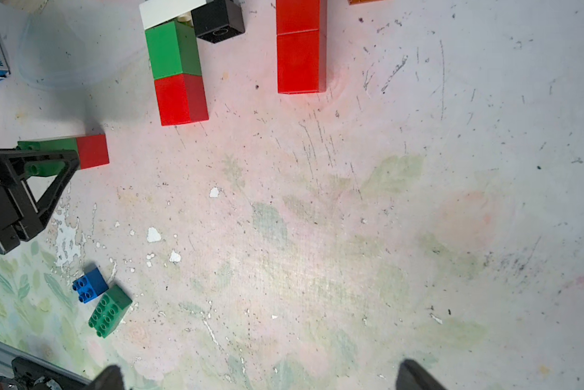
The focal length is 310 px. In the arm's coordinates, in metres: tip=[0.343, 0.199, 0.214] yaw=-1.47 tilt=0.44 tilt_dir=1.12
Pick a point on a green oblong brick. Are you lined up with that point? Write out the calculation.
Green oblong brick: pixel (172, 45)
Going straight down, the gripper lands at: (341, 203)
Offset right in the picture ≈ -0.146 m
Offset up in the picture ≈ 0.124 m
Picture right, in the arm's axes = (cos(yaw), sin(yaw)) = (cos(-1.47), sin(-1.47)) = (0.101, -0.995)
Picture up, in the arm's axes = (-sin(yaw), cos(yaw)) = (0.995, 0.101)
Move = offset right × picture right + offset up × picture up = -0.146 × (0.101, -0.995) + 0.124 × (0.995, 0.101) = (0.109, 0.158) m
Goal = tip + move = (0.343, 0.199) + (0.109, 0.158) = (0.452, 0.357) m
Distance to move = √(0.109² + 0.158²) = 0.192 m
Lined up (within 0.02 m)? 0.192 ≥ 0.02, so no
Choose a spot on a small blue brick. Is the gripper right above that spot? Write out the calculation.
Small blue brick: pixel (91, 286)
Going straight down, the gripper lands at: (341, 203)
Offset right in the picture ≈ -0.301 m
Offset up in the picture ≈ -0.131 m
Picture right, in the arm's axes = (cos(yaw), sin(yaw)) = (cos(-1.47), sin(-1.47)) = (0.101, -0.995)
Picture up, in the arm's axes = (-sin(yaw), cos(yaw)) = (0.995, 0.101)
Move = offset right × picture right + offset up × picture up = -0.301 × (0.101, -0.995) + (-0.131) × (0.995, 0.101) = (-0.161, 0.286) m
Goal = tip + move = (0.343, 0.199) + (-0.161, 0.286) = (0.182, 0.485) m
Distance to move = √((-0.161)² + 0.286²) = 0.328 m
Lined up (within 0.02 m)? 0.328 ≥ 0.02, so no
